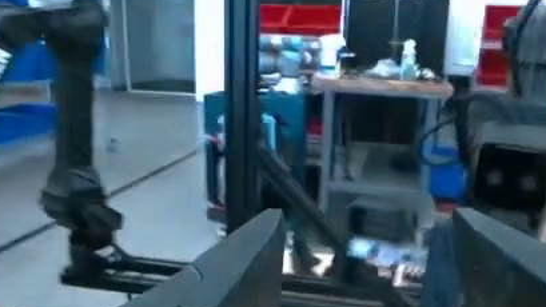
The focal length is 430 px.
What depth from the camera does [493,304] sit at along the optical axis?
7.8 cm

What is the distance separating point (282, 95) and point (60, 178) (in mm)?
1800

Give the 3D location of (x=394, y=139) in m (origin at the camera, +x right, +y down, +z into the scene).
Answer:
(0.923, -0.106, 3.191)

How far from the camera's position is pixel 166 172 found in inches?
148.00

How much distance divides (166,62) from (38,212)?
2.851 metres

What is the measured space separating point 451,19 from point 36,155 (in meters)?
3.932

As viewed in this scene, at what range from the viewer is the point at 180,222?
2.793 meters

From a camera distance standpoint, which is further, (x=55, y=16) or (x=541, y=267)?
(x=55, y=16)

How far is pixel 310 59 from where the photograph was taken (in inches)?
97.68

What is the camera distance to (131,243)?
252.7cm

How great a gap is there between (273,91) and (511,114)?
2.158 meters

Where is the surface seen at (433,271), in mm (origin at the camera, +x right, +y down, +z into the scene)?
(88, 65, 229)

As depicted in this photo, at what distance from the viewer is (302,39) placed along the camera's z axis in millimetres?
2469

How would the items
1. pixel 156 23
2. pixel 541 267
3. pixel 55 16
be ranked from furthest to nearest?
1. pixel 156 23
2. pixel 55 16
3. pixel 541 267

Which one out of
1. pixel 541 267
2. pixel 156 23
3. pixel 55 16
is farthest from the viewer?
pixel 156 23

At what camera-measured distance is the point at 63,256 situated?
2368mm

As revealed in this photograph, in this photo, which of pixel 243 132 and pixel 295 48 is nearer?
pixel 243 132

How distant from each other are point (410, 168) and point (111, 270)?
2368mm

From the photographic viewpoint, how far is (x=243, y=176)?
56.7cm

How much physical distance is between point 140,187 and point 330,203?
1.536 m

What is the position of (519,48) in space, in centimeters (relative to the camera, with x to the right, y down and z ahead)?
(24.5, -10.4, 40.0)

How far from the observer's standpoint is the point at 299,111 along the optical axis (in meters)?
2.365

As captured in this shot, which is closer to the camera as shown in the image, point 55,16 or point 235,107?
point 235,107
